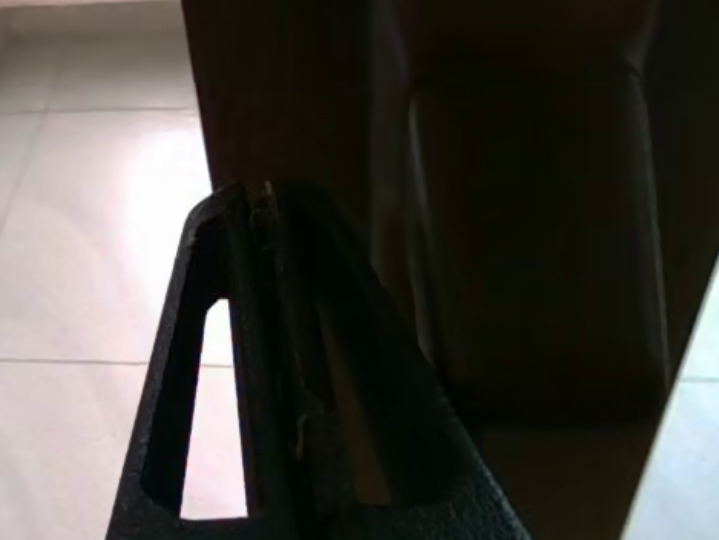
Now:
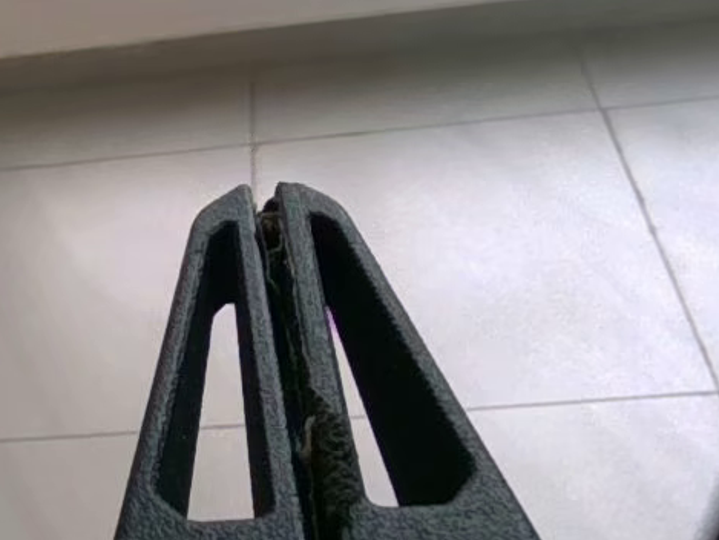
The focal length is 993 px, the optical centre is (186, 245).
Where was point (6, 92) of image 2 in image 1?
[121, 36]
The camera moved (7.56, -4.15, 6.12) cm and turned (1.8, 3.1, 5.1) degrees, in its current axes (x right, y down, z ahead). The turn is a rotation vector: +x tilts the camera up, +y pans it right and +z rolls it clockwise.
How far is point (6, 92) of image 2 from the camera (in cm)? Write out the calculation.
Match in image 1: (121, 36)
Lens distortion: small
Without the rotation = (121, 36) rotated by (-1.8, -3.1, -5.1) degrees = (50, 76)
Disparity in x = 50 − 6 = 44 px
Pixels from centre = 50 − 186 = -136 px
Depth = (focal length × move right − pixels from centre × move ahead) / disparity = (993 × 7.56 − (-136) × 6.12) / 44 = (7507.08 − (-832.32)) / 44 = 8339.4 / 44 = 189.5 cm
